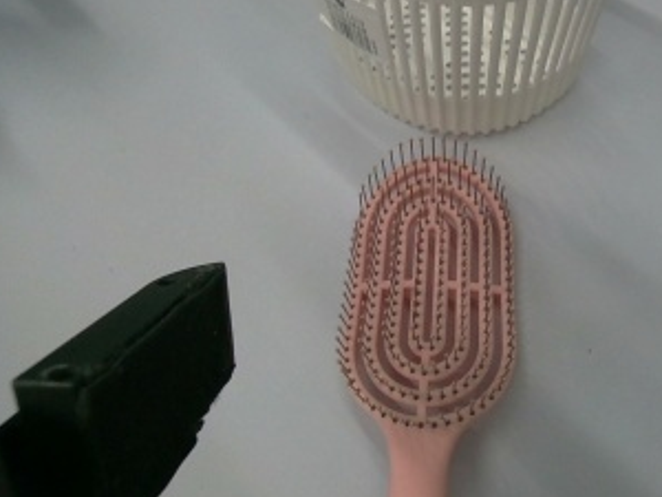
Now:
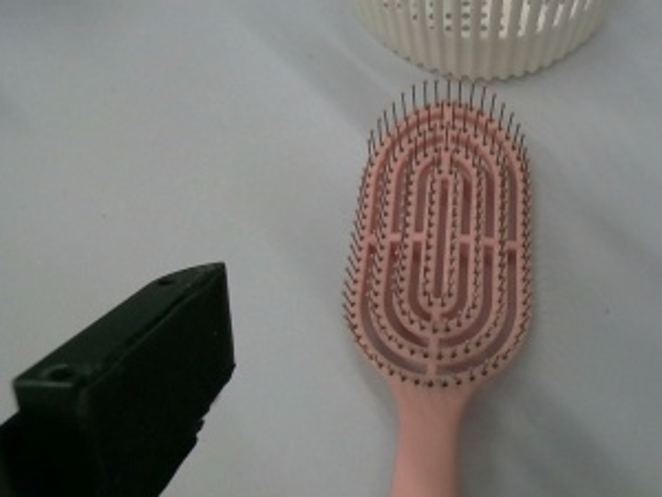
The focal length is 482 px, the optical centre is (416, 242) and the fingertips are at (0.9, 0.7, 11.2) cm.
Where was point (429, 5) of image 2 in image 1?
[414, 68]
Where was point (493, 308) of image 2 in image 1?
[479, 350]
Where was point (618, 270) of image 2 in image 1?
[600, 309]
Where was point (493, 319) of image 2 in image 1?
[479, 360]
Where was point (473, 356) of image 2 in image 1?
[461, 397]
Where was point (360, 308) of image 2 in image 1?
[354, 353]
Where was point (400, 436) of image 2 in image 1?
[392, 477]
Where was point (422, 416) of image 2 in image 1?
[413, 455]
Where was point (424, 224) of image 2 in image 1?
[413, 271]
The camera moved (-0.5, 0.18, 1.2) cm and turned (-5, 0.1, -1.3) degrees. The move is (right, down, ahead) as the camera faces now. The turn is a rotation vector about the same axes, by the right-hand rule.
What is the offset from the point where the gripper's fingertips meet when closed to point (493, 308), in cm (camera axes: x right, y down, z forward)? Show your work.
Same point in image 1: (479, 350)
Lens distortion: small
Without the rotation = (479, 350) rotated by (5, -0.1, 1.3) degrees = (475, 308)
Shift in x = 475 - 493 = -18 px
Pixels from centre = 475 - 416 = 59 px
Depth = (focal length * move right - pixels from centre * move ahead) / shift = (482 * (-0.5) - 59 * 1.2) / (-18) = (-241 - 70.8) / (-18) = -311.8 / (-18) = 17.3 cm
Right of the camera = (x - centre x) * depth / focal length = (493 - 416) * 17.3 / 482 = 2.8 cm
Down from the camera = (y - centre y) * depth / focal length = (308 - 242) * 17.3 / 482 = 2.4 cm
Offset = (right, down, depth) - fingertips = (2.8, 2.4, 17.3) - (0.9, 0.7, 11.2) = (1.9, 1.7, 6.1) cm
Between the fingers? no
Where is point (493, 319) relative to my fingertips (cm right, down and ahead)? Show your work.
Same point in image 1: (479, 360)
Lens distortion: small
Without the rotation = (479, 360) rotated by (5, -0.1, 1.3) degrees = (475, 318)
Shift in x = 475 - 493 = -18 px
Pixels from centre = 475 - 416 = 59 px
Depth = (focal length * move right - pixels from centre * move ahead) / shift = (482 * (-0.5) - 59 * 1.2) / (-18) = (-241 - 70.8) / (-18) = -311.8 / (-18) = 17.3 cm
Right of the camera = (x - centre x) * depth / focal length = (493 - 416) * 17.3 / 482 = 2.8 cm
Down from the camera = (y - centre y) * depth / focal length = (319 - 242) * 17.3 / 482 = 2.8 cm
Offset = (right, down, depth) - fingertips = (2.8, 2.8, 17.3) - (0.9, 0.7, 11.2) = (1.9, 2.1, 6.1) cm
Between the fingers? no
